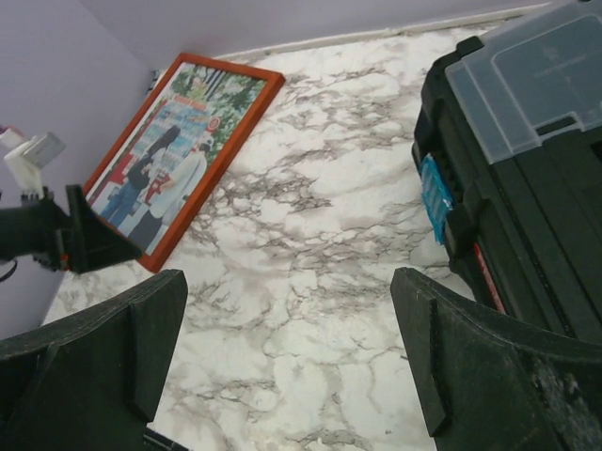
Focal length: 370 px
What distance is point (299, 375) from the camera at, in centimetres? Just the number. -> 47.3
Estimate depth: point (153, 162). Answer in centimetres. Just the number. -> 75.9
I want to know how far point (377, 150) is from point (490, 288). Answer in centimetres. Just the number. -> 30.8
If you measured from the camera, would point (46, 37) or point (377, 150) be closer? -> point (377, 150)
What's the spatial distance between point (259, 179) and point (299, 375), in centimetres? Just the number. -> 32.2
How far from the camera would you say point (259, 179) is, in centimetres? Just the number. -> 63.2
How far does point (490, 288) lie from the point of view of this shot, in centimetres? Just the number. -> 30.1
